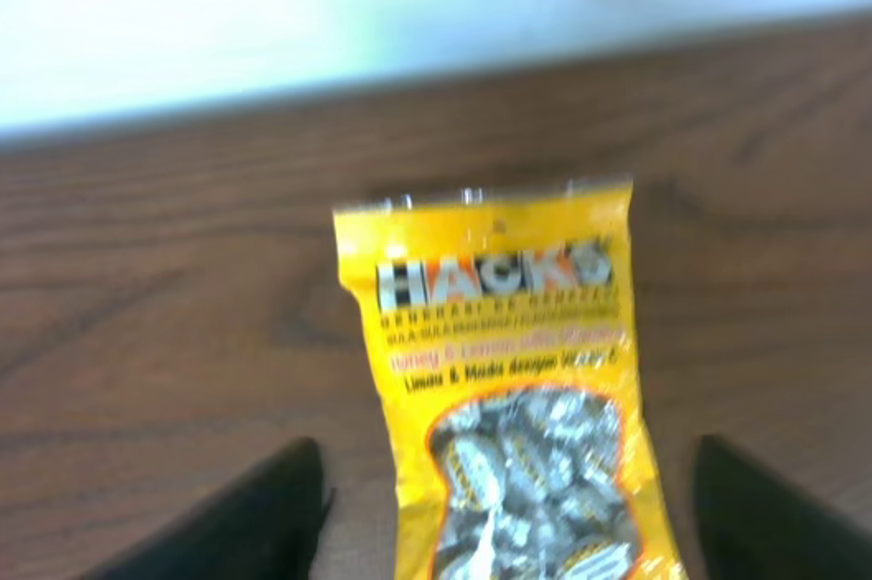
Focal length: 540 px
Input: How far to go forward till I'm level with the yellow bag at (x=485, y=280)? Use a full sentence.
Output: In the gripper's forward direction, the gap from the tips to the yellow bag at (x=485, y=280) measures 107 mm.
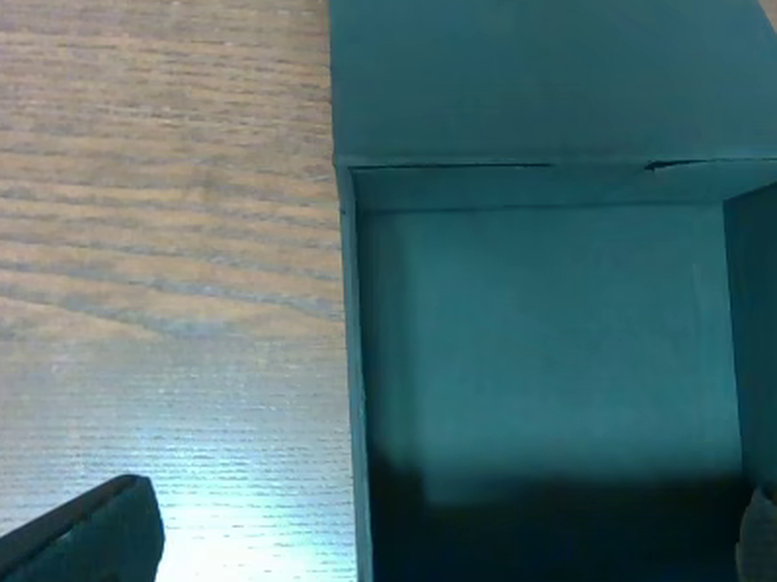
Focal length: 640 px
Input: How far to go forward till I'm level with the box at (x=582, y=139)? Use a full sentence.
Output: In the gripper's forward direction, the gap from the tips to the box at (x=582, y=139) measures 172 mm.
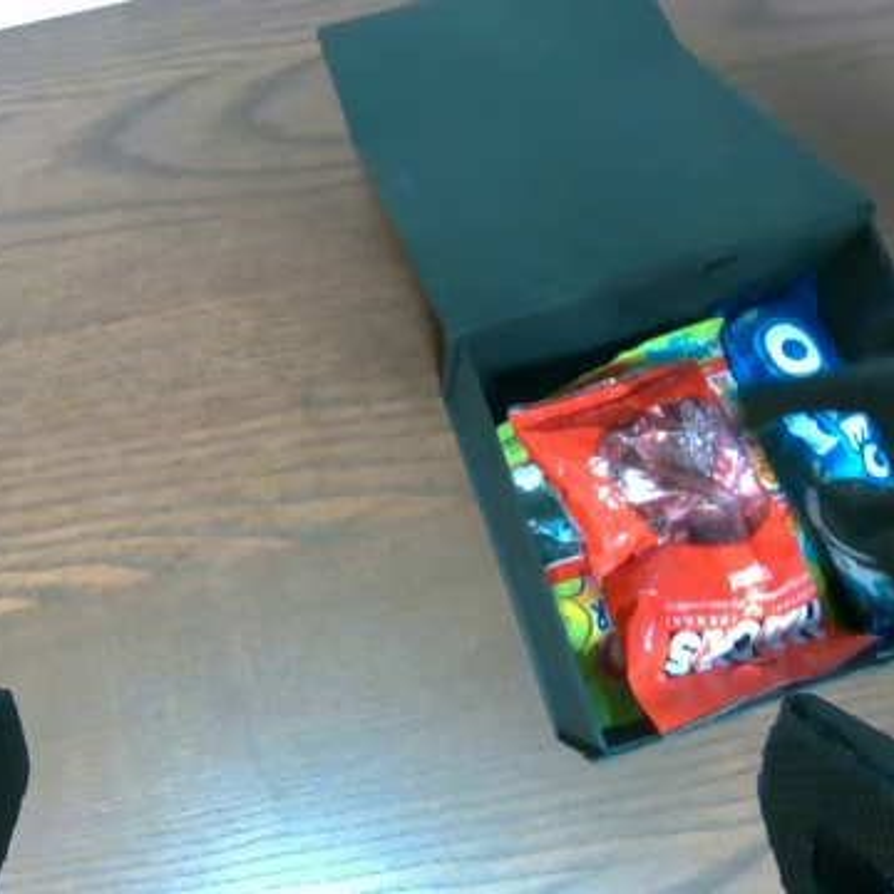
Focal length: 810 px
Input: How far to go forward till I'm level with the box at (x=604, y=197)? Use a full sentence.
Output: In the gripper's forward direction, the gap from the tips to the box at (x=604, y=197) measures 332 mm.
